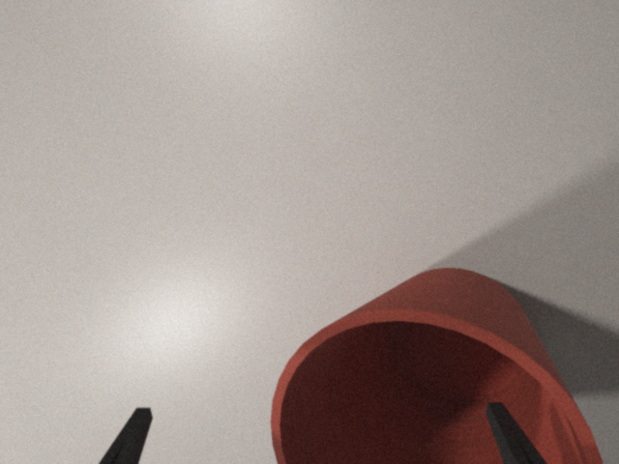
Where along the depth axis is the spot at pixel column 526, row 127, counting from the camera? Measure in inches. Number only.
6.7
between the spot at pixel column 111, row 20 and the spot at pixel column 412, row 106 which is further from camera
spot at pixel column 111, row 20
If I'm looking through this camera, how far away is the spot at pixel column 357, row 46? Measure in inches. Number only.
7.4
